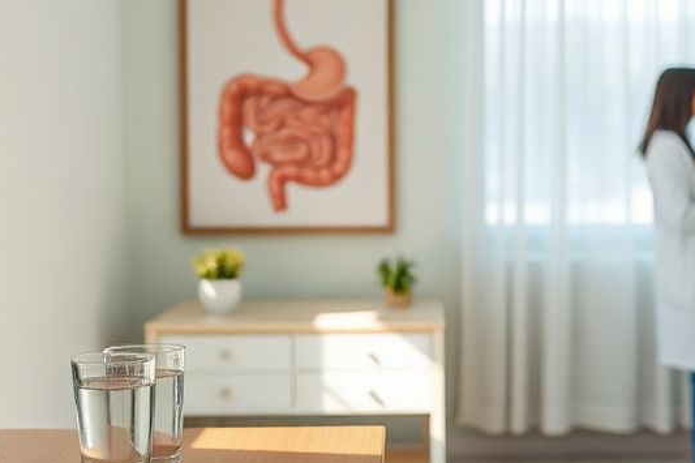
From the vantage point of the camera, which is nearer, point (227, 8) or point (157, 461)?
point (157, 461)

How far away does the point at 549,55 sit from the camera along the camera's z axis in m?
4.41

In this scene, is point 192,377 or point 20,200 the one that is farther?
point 192,377

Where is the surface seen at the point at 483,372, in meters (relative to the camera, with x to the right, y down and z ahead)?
(0.48, 0.50, 4.52)

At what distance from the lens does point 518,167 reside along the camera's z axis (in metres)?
4.41

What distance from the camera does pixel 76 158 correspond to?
378cm

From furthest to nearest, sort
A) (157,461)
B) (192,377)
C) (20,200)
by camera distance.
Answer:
(192,377)
(20,200)
(157,461)

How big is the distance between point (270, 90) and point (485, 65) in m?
0.75

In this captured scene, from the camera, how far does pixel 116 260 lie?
4.34m

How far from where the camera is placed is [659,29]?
438cm

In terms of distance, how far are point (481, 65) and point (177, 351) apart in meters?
3.05

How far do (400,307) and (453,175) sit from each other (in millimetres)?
575

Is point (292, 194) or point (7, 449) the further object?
point (292, 194)

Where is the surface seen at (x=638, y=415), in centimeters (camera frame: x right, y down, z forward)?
(104, 66, 453)

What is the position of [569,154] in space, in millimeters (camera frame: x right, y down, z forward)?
(773, -268, 4455)

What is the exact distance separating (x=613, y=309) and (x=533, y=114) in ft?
2.43

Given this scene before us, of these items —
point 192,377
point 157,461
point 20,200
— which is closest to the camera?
point 157,461

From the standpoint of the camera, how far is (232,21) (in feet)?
14.7

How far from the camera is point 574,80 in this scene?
4.43 m

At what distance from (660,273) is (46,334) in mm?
1996

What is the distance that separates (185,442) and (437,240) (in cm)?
290

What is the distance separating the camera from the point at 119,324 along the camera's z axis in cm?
438

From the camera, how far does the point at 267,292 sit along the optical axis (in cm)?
457
